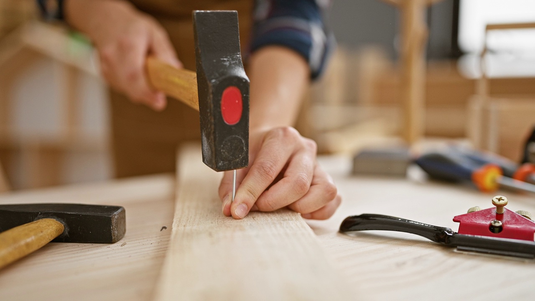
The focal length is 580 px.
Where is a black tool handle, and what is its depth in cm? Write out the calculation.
Position in the image: (395, 226)
Endpoints: (342, 222), (453, 233)
Size in pixels = sqrt((453 - 342)^2 + (233 - 222)^2) = 112 px
Real size: about 7.5 cm
Distance = focal length * real size / size in pixels = 580 * 7.5 / 112 = 38.8 cm
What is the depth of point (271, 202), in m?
0.400
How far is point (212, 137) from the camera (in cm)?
36.2
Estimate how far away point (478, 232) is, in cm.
37.3
